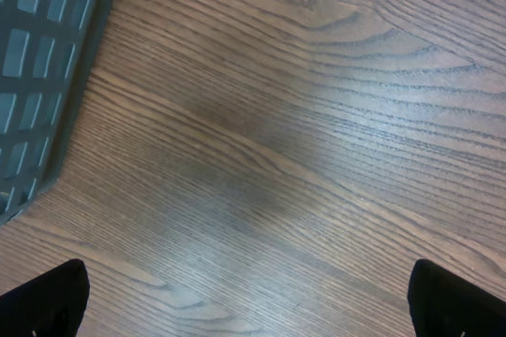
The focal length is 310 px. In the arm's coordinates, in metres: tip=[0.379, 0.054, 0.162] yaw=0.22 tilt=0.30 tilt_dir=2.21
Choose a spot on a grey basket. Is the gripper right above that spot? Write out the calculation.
Grey basket: pixel (21, 43)
Going straight down, the gripper lands at: (268, 174)
Error right in the picture ≈ -0.132 m
Error up in the picture ≈ 0.088 m
Picture right, in the arm's axes = (cos(yaw), sin(yaw)) = (cos(0.22), sin(0.22)) = (0.976, 0.218)
Picture up, in the arm's axes = (-sin(yaw), cos(yaw)) = (-0.218, 0.976)
Move = error right × picture right + error up × picture up = -0.132 × (0.976, 0.218) + 0.088 × (-0.218, 0.976) = (-0.148, 0.057) m
Target = tip + move = (0.379, 0.054) + (-0.148, 0.057) = (0.231, 0.111) m
Length of the move = √((-0.148)² + 0.057²) = 0.159 m
Lined up (within 0.02 m)? 0.159 ≥ 0.02, so no
